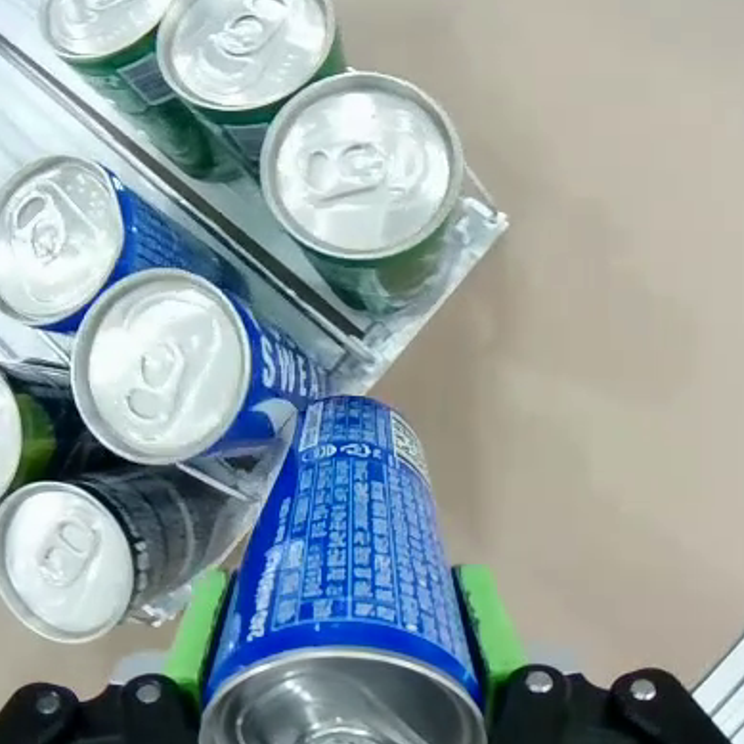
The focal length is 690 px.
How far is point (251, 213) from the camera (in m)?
0.315
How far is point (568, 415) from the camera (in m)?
0.305
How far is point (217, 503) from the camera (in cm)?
28.1
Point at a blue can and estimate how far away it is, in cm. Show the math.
Pixel: (180, 375)
Edges: (111, 447), (249, 309)
Size in pixels = √((249 - 111)² + (447 - 309)²) = 195 px
Actual size ≈ 5.3 cm
Depth = focal length · actual size / size in pixels = 690 · 5.3 / 195 = 18.8 cm
